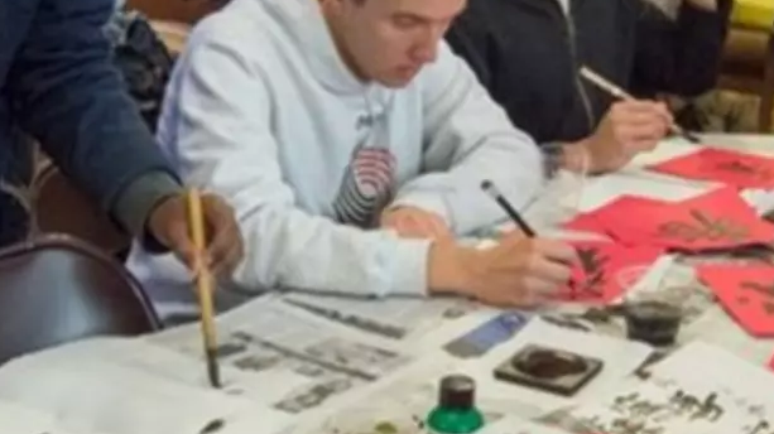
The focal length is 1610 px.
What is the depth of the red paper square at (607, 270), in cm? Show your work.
Edges: (576, 255), (665, 255)
Physical span across the line of sight ≈ 11.7 cm
Apparent span = 665 − 576 = 89 px
Depth = focal length × physical span / apparent span = 1610 × 11.7 / 89 = 211.7 cm
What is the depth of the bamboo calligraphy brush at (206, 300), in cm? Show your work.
Edges: (193, 188), (216, 388)
Physical span across the line of sight ≈ 22.2 cm
Apparent span = √((216 − 193)² + (388 − 188)²) = 201 px
Depth = focal length × physical span / apparent span = 1610 × 22.2 / 201 = 177.8 cm
